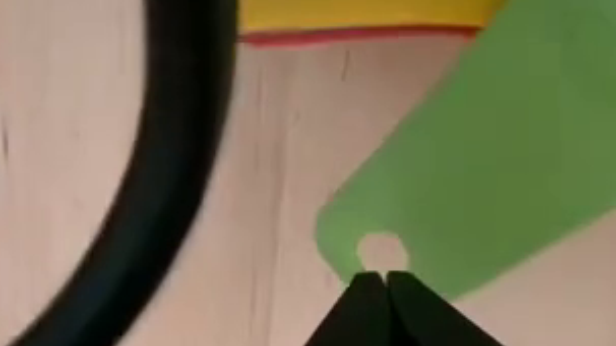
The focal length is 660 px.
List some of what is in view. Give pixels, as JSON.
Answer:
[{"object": "black cable", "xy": [161, 121]}, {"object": "green handle", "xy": [383, 247]}]

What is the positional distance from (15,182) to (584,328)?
174 mm

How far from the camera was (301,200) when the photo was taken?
187mm

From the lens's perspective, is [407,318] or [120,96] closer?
[407,318]

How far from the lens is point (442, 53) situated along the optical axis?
0.176m

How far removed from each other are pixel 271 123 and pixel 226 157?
0.056 ft

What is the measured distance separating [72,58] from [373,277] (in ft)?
0.443

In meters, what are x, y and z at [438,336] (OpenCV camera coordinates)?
(0.016, 0.020, 0.078)

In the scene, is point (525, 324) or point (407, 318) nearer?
point (407, 318)

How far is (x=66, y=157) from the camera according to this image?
0.661 ft

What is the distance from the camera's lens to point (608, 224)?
17.1 centimetres

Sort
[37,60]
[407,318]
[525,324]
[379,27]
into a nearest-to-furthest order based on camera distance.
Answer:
[407,318] < [379,27] < [525,324] < [37,60]

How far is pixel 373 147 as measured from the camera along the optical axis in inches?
7.16

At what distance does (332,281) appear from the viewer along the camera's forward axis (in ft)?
0.616

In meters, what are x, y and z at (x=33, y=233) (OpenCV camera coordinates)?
(-0.086, 0.019, 0.206)

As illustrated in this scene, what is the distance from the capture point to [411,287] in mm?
96

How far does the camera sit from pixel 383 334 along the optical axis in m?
0.079

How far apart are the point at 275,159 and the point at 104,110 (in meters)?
0.054
